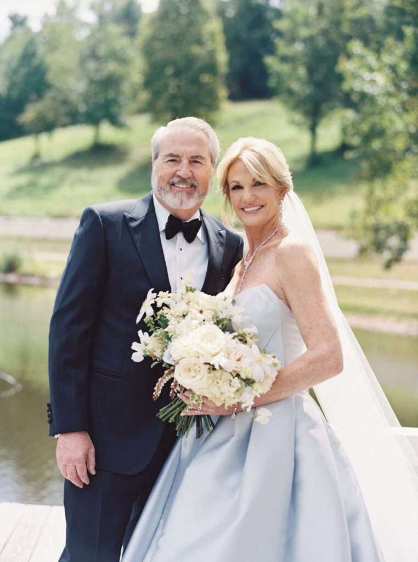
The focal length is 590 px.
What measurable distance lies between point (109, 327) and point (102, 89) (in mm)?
15558

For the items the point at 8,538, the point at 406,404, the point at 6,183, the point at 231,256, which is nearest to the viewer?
the point at 231,256

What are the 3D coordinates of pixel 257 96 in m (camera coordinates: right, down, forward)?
(1.39, -5.30, 16.84)

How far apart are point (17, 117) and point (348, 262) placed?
9895mm

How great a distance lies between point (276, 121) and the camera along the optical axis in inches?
639

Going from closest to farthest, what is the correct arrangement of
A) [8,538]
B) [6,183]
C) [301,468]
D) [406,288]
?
[301,468], [8,538], [406,288], [6,183]

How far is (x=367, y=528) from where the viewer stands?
1.95 metres

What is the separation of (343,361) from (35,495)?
4.81 metres

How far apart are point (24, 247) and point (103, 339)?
13467 millimetres

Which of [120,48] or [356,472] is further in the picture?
[120,48]

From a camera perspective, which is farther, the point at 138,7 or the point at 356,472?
the point at 138,7

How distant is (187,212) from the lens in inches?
87.5

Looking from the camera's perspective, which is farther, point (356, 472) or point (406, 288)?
point (406, 288)

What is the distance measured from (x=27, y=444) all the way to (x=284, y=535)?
6.05m

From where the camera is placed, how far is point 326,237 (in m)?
14.4

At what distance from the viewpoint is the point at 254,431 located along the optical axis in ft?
6.33

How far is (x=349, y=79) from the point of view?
1181 cm

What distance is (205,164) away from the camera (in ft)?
7.25

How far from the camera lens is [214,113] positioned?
16.2 meters

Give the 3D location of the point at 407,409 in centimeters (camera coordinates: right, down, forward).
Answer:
(309, 199, 911)

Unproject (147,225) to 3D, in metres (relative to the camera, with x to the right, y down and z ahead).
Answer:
(-0.22, -0.20, 2.15)

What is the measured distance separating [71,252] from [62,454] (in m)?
0.71

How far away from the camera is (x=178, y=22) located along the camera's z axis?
16672mm
